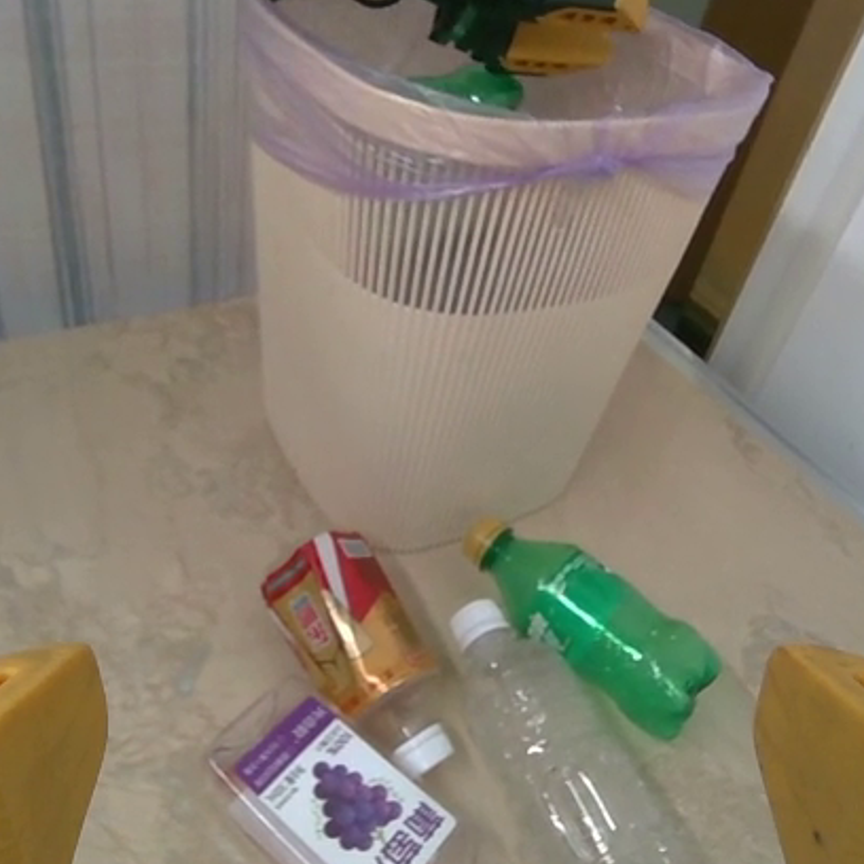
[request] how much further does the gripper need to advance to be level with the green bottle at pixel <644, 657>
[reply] That'd be 27.2 centimeters.
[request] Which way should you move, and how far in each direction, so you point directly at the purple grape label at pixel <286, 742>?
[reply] Move 6.8 centimeters to the left and 25.4 centimeters down to align with the purple grape label at pixel <286, 742>.
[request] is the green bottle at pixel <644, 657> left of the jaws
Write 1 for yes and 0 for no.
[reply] 0
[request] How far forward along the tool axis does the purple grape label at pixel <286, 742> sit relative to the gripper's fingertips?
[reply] 20.3 centimeters forward.
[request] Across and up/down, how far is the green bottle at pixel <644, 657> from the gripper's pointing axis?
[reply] The alignment correction needed for the green bottle at pixel <644, 657> in the end effector's frame is 11.6 centimeters to the right and 26.7 centimeters down.
